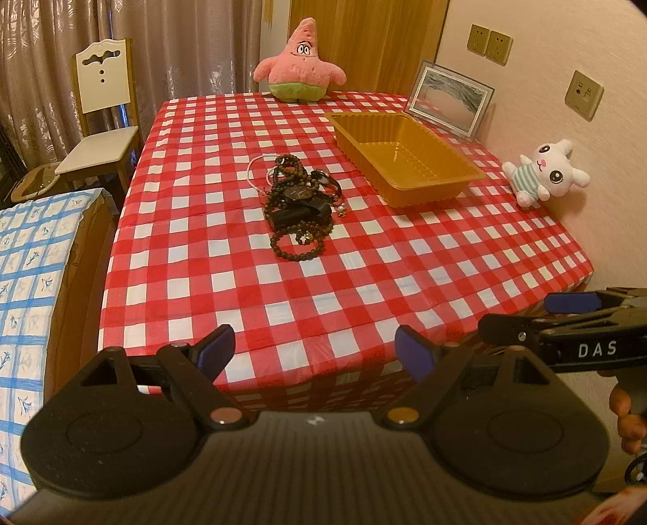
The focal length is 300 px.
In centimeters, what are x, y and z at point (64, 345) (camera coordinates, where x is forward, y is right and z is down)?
(55.0, -64.9, 23.3)

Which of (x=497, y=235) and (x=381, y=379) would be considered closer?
(x=381, y=379)

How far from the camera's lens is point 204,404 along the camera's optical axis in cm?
6.3

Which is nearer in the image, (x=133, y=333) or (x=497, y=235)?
(x=133, y=333)

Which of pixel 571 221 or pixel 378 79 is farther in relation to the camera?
pixel 378 79

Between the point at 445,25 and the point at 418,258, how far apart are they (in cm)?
86.7

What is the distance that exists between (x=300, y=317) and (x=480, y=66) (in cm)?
84.7

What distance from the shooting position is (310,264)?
14.73 inches

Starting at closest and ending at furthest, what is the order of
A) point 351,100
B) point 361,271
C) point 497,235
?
point 361,271
point 497,235
point 351,100

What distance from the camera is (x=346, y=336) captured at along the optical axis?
308 millimetres

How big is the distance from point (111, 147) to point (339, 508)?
63.69 inches

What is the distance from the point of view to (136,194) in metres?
0.43

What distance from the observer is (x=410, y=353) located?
0.12 metres

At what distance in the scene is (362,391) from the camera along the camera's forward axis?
0.34m

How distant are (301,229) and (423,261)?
0.568ft

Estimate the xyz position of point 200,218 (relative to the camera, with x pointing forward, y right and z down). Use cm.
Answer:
(40.6, -16.4, -5.3)

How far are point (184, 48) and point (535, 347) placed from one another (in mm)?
1783

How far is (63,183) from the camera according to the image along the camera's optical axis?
1.08 m

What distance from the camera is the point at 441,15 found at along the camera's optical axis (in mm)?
679

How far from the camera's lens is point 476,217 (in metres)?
0.48

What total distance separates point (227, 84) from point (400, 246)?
152.7 centimetres

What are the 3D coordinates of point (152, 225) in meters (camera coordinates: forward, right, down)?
(0.386, -0.234, -0.043)

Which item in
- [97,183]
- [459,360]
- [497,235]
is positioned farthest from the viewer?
[97,183]
